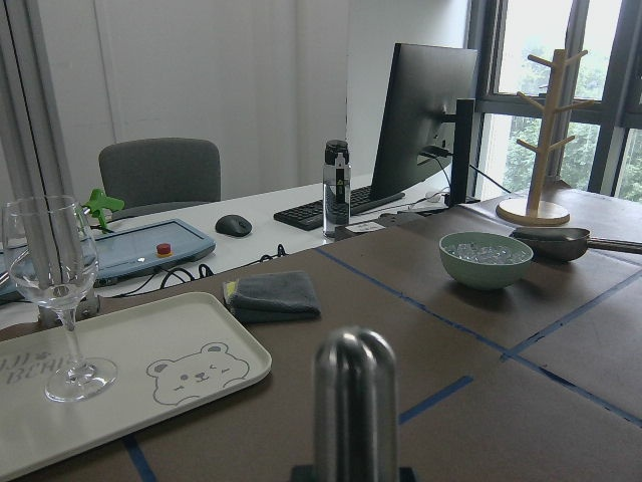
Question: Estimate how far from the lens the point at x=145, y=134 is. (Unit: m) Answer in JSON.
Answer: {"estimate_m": 2.37}

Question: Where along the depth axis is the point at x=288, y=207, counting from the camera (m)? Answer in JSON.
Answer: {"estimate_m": 1.40}

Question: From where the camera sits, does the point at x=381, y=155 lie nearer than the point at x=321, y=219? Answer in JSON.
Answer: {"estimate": true}

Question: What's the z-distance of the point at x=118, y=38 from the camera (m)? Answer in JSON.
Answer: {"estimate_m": 2.17}

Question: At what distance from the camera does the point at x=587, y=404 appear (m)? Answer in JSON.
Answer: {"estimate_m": 0.47}

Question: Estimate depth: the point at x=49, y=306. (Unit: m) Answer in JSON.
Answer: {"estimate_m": 0.44}

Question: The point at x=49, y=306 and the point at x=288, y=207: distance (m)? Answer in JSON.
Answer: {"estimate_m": 0.99}

